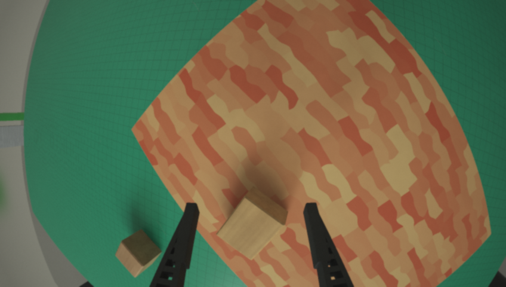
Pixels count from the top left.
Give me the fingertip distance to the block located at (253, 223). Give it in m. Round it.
Distance is 0.03 m.
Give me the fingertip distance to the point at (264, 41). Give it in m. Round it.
Distance is 0.12 m.
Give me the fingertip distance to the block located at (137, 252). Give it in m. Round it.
Distance is 0.15 m.
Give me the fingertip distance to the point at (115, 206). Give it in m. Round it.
Distance is 0.20 m.
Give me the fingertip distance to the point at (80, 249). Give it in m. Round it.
Distance is 0.42 m.
